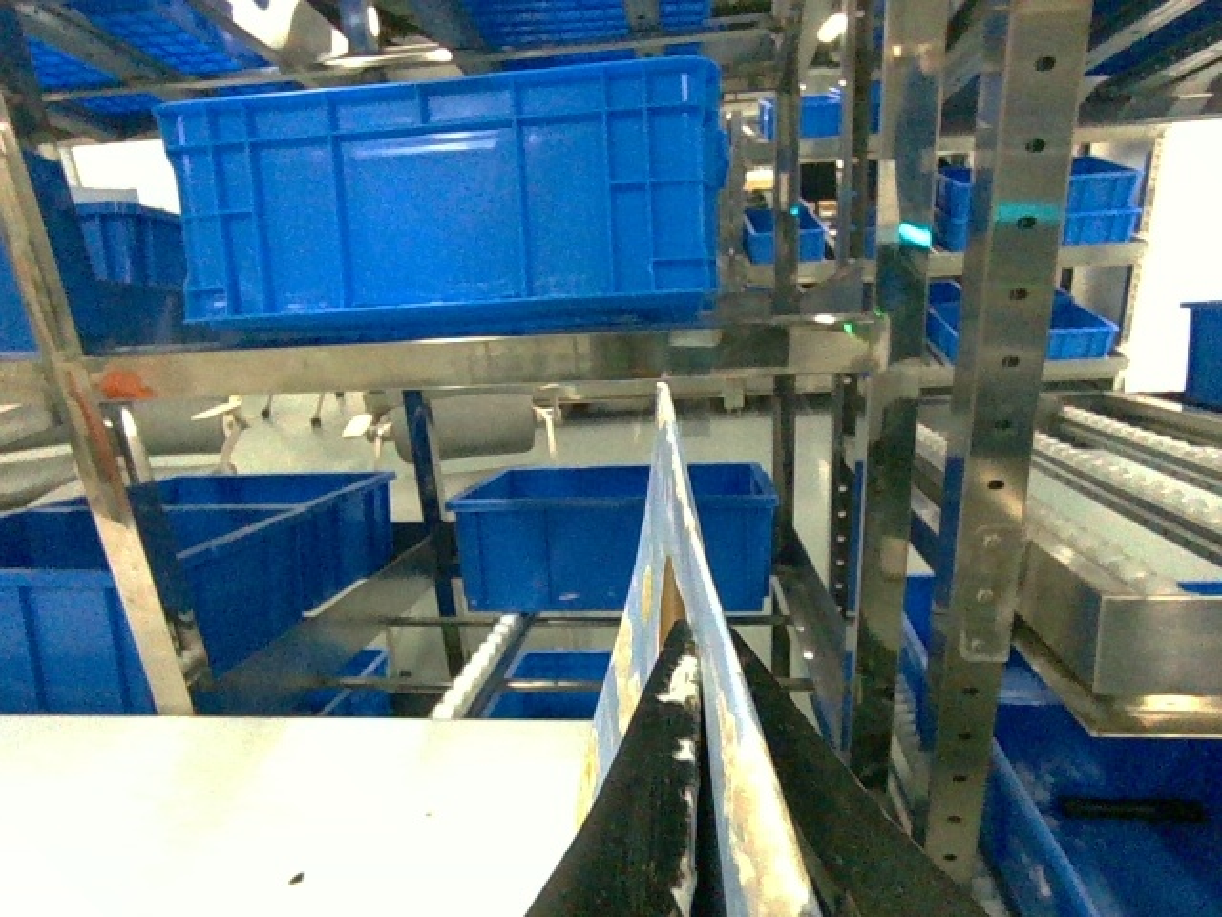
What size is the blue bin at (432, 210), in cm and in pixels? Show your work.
Real size: about 40.4 cm
Opposite edges: (186, 234), (720, 184)
Size in the image = sqrt((720 - 186)^2 + (234 - 184)^2) = 536 px
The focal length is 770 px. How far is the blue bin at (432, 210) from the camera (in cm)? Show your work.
Depth = focal length * real size / size in the image = 770 * 40.4 / 536 = 58.0 cm
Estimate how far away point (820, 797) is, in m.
0.067
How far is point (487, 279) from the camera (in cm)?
55.8
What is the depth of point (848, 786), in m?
0.068
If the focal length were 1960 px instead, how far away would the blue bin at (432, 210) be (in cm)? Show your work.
Depth = focal length * real size / size in the image = 1960 * 40.4 / 536 = 147.7 cm
